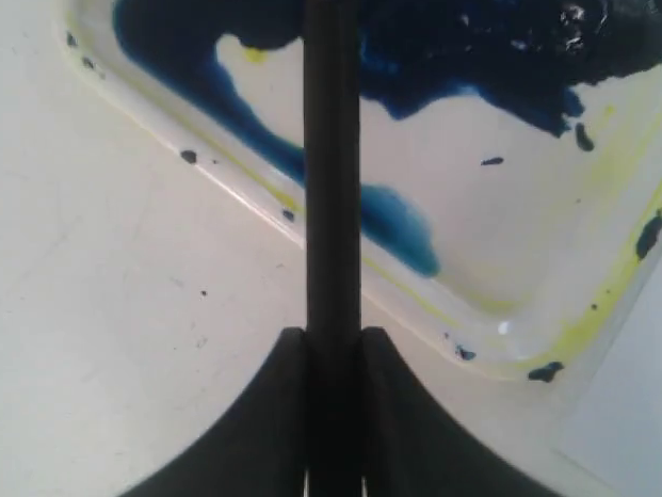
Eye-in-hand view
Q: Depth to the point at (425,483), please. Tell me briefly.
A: Somewhere near 6.4cm.
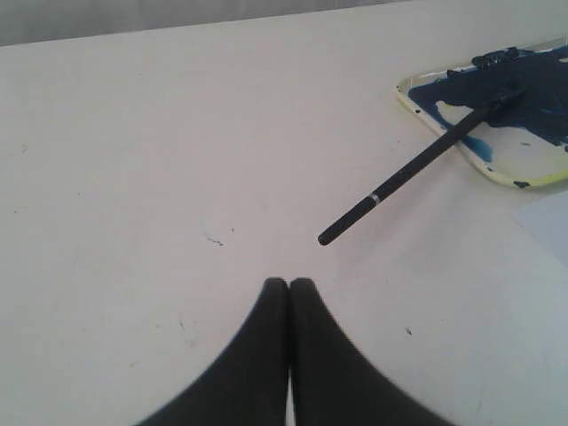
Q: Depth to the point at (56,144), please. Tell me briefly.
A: Somewhere near 45.4cm.
